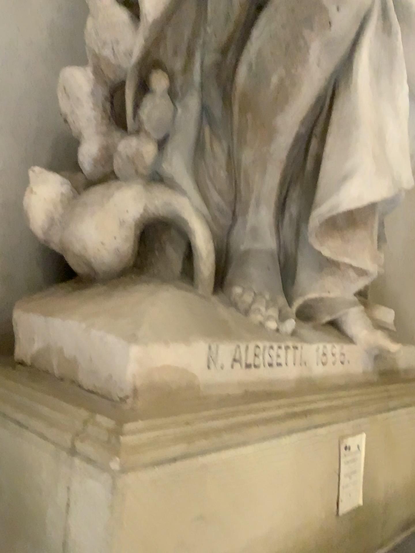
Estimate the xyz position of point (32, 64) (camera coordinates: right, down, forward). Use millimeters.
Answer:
(-655, -782, 1726)

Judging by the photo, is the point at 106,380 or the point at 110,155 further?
the point at 110,155

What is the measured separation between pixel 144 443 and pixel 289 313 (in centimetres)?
67

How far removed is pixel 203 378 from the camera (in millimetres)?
1044

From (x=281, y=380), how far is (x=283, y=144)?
656 millimetres

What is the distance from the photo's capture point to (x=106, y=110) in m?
1.37

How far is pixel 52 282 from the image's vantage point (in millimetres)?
1793

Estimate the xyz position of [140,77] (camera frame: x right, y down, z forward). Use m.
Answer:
(-0.19, -0.56, 1.31)

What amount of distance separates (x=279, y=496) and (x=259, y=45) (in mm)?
1093

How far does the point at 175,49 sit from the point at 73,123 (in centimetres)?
37

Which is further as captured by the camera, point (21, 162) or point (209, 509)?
point (21, 162)

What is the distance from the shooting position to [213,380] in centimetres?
107

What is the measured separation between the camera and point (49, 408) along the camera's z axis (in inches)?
36.9

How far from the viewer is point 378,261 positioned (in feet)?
4.46

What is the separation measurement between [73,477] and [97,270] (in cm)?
65

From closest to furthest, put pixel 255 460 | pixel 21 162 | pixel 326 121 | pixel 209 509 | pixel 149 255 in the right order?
1. pixel 209 509
2. pixel 255 460
3. pixel 326 121
4. pixel 149 255
5. pixel 21 162

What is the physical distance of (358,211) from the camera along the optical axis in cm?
129

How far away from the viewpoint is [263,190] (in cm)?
141

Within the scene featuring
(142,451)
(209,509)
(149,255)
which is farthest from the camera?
(149,255)

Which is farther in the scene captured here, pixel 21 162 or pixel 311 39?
pixel 21 162

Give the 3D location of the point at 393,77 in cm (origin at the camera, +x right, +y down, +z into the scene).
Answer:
(49, -52, 123)

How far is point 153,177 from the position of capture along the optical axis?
1.39m

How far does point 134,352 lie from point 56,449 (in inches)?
9.2
